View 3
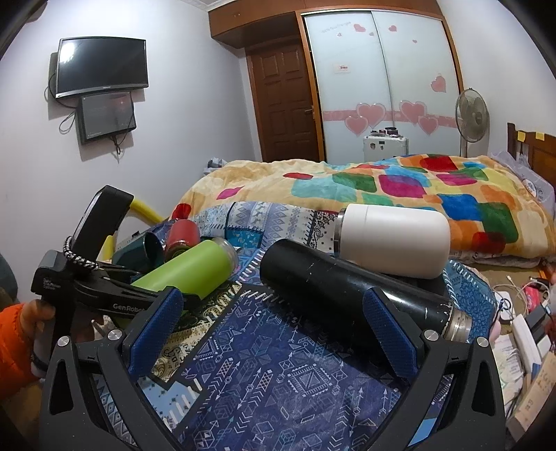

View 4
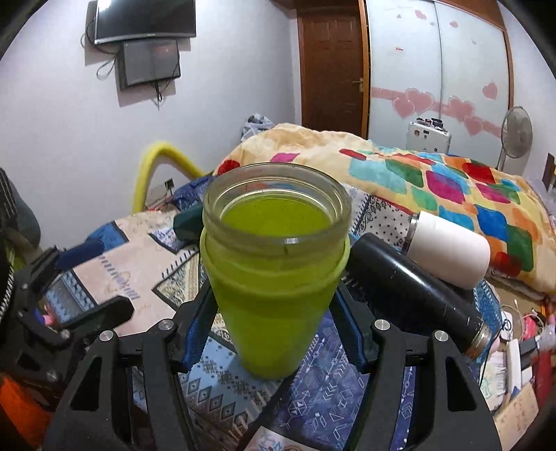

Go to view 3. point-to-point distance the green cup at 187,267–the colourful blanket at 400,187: 64.7cm
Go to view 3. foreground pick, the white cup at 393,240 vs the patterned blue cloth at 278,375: The patterned blue cloth
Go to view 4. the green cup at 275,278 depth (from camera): 6.7cm
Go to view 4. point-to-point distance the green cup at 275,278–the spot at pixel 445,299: 20.2cm
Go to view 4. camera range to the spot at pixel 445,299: 15.4cm
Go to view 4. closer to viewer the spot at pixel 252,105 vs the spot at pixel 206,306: The spot at pixel 206,306
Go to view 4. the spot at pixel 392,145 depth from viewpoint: 169.9cm
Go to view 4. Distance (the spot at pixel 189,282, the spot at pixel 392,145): 208.9cm
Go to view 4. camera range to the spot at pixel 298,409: 14.1cm
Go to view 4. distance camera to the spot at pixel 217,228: 6.8cm
